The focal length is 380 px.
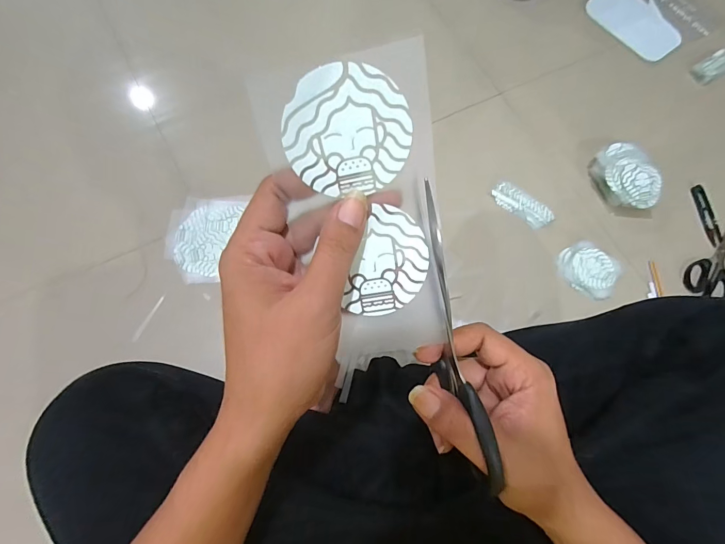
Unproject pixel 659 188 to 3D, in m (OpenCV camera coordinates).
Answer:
(0.502, -0.141, 0.640)

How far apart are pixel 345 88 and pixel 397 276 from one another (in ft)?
0.350

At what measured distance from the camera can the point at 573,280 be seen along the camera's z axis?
2.042 feet

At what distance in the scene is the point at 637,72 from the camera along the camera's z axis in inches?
31.33

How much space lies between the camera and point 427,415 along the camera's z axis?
0.229m

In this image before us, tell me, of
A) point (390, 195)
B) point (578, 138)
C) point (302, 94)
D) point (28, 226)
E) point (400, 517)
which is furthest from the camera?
point (578, 138)

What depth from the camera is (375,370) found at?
47.8 cm

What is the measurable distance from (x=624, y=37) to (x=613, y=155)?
0.358m

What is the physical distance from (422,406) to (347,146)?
15.8cm

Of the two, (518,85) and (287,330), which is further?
(518,85)

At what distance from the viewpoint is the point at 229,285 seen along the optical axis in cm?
20.1

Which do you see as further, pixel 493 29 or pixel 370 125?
pixel 493 29

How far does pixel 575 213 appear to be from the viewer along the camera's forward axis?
0.669m

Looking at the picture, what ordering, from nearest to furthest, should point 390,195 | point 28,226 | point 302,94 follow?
point 302,94 < point 390,195 < point 28,226

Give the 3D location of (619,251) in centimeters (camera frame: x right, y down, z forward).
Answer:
(44.4, -3.5, 65.4)

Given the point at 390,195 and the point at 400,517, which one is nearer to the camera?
the point at 390,195

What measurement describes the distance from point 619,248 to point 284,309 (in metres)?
0.671

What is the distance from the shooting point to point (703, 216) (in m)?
0.690

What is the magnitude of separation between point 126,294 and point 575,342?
59.5 centimetres

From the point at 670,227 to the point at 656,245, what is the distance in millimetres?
51

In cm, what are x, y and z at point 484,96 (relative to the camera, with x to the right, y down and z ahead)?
(23.2, -33.3, 71.9)

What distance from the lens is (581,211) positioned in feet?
2.211

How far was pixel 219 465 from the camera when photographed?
201mm
